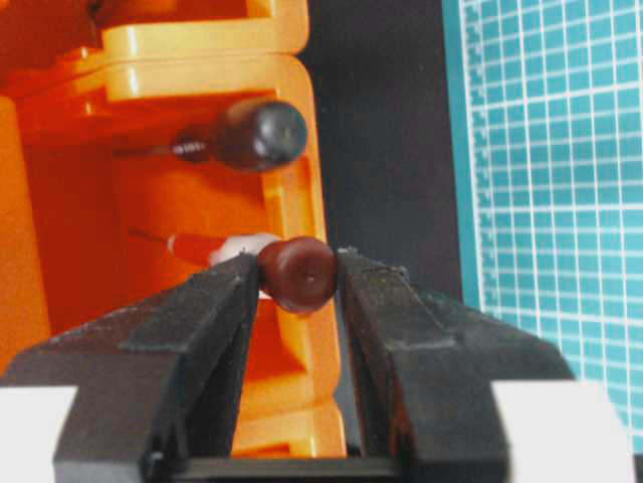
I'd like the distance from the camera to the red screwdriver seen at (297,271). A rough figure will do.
Depth: 6 inches.

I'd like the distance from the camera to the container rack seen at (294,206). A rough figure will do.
Depth: 8 inches.

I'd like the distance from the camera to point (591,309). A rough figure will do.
Depth: 11 inches.

